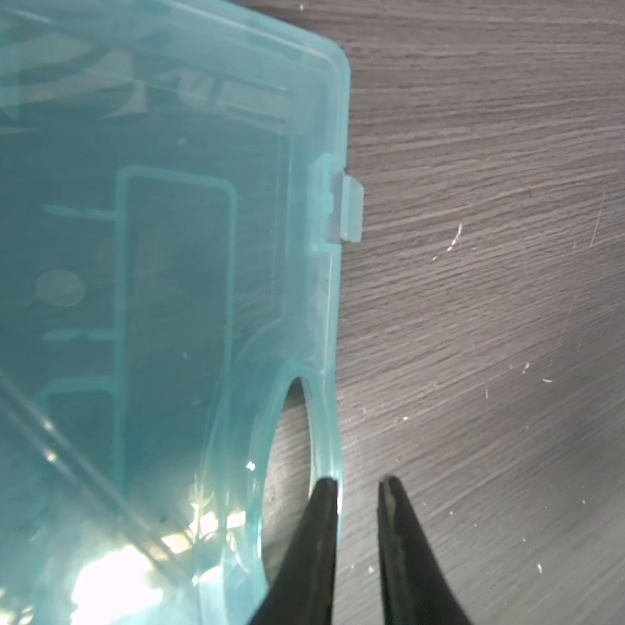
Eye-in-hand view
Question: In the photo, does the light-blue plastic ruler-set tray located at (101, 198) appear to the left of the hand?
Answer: Yes.

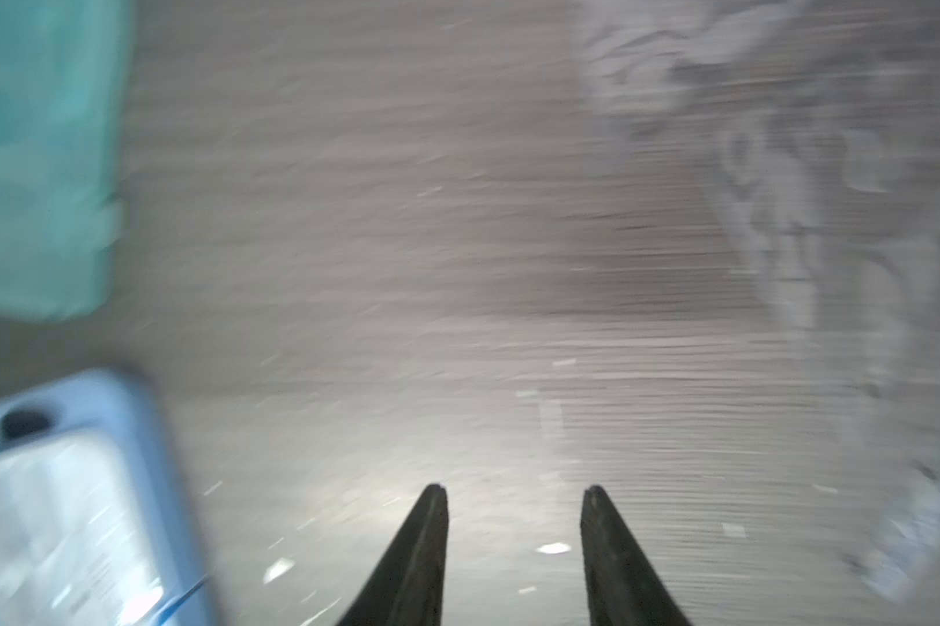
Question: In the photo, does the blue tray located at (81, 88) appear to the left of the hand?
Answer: Yes.

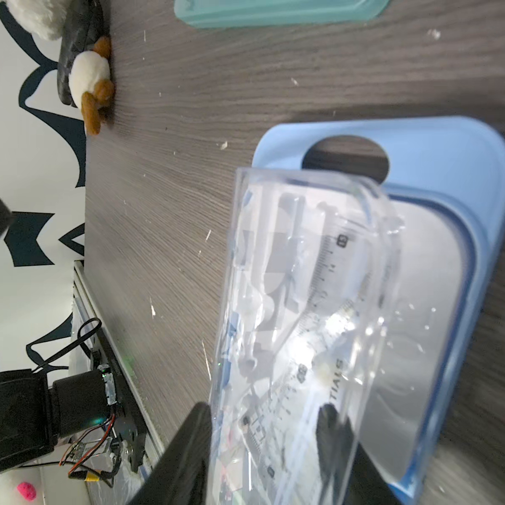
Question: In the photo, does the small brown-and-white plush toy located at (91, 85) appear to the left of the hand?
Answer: Yes.

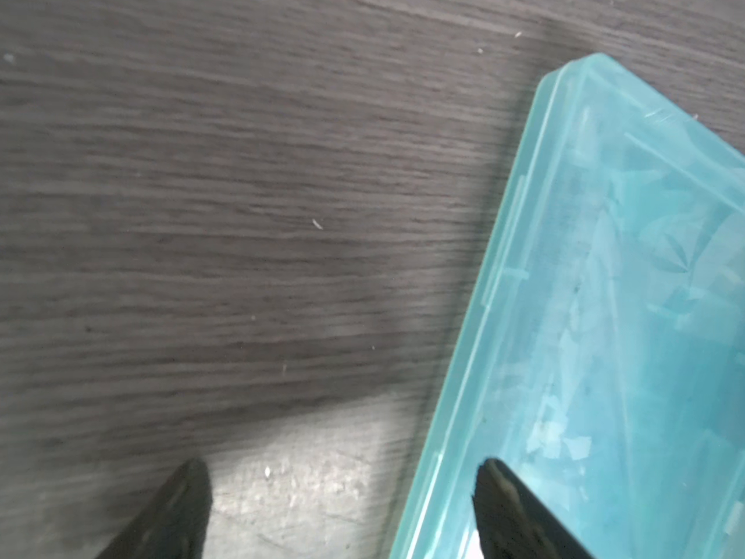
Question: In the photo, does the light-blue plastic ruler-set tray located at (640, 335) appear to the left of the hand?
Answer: No.

